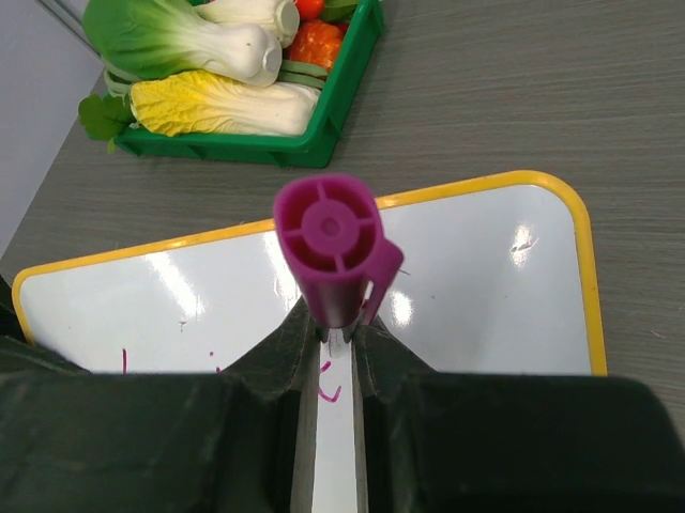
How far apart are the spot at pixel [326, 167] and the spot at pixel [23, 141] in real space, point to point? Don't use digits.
fifty-seven centimetres
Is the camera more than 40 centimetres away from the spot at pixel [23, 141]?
yep
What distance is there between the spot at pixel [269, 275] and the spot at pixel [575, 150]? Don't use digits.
twenty-nine centimetres
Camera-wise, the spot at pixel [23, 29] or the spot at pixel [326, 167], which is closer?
the spot at pixel [326, 167]
